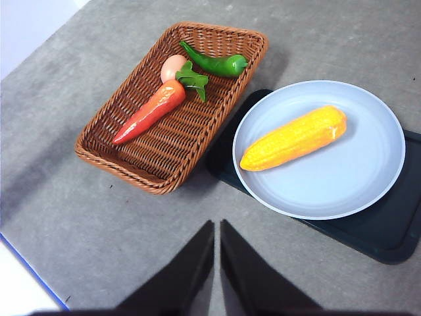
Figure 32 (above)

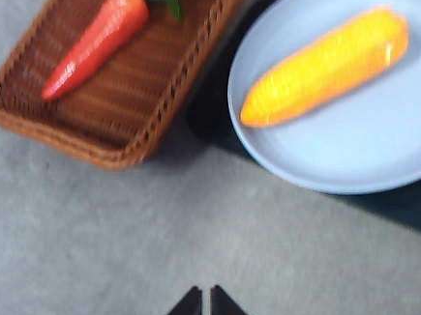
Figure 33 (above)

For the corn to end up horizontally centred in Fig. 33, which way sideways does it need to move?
left

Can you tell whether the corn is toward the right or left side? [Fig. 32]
right

